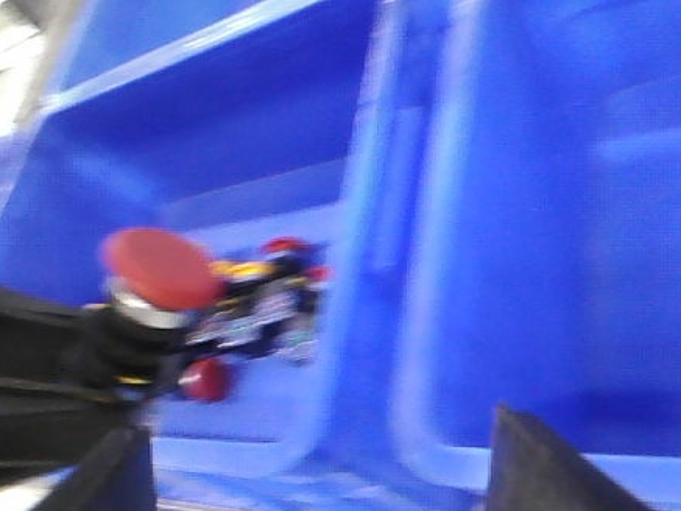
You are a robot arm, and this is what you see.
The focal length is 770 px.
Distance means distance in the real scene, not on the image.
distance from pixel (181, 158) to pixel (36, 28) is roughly 29 in
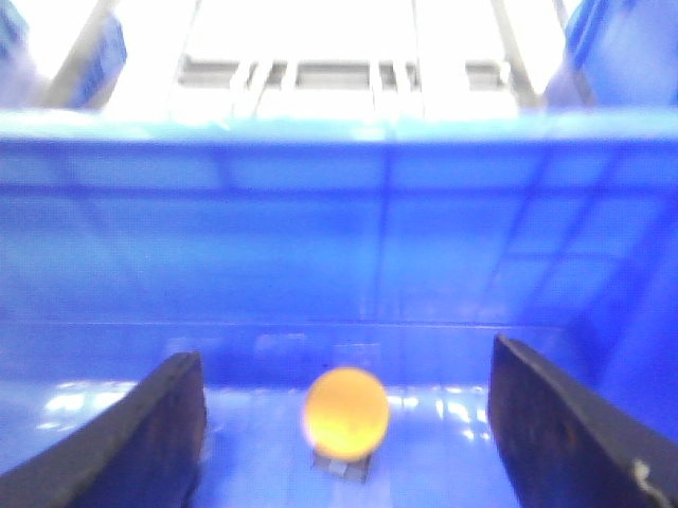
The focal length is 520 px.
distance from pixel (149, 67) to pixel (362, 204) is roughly 16 in
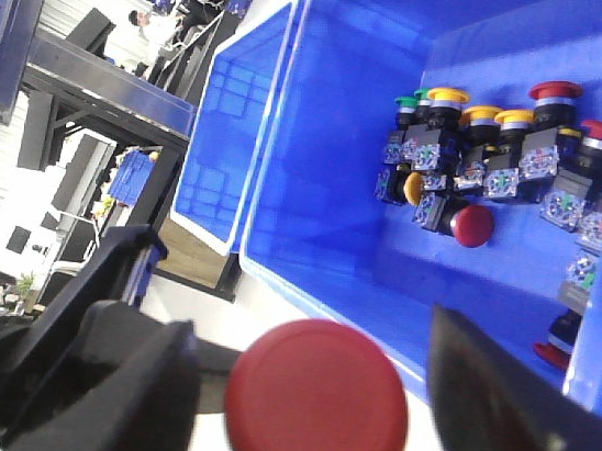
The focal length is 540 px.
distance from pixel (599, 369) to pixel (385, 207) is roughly 17 in
